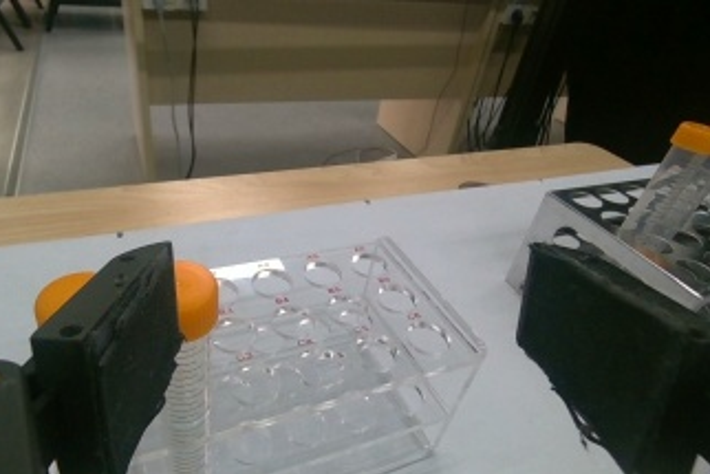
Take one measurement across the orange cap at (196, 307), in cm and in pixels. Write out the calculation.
Physical span ≈ 1.9 cm
Edges: (196, 263), (196, 338)
Span in the image = 338 - 263 = 75 px
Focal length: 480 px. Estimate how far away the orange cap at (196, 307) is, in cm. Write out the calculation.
Depth = focal length · physical span / span in the image = 480 · 1.9 / 75 = 12.2 cm
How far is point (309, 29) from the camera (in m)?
1.427
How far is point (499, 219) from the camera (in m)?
0.409
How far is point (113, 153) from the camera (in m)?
1.895
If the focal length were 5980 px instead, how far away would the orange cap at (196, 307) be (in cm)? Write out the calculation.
Depth = focal length · physical span / span in the image = 5980 · 1.9 / 75 = 151.5 cm
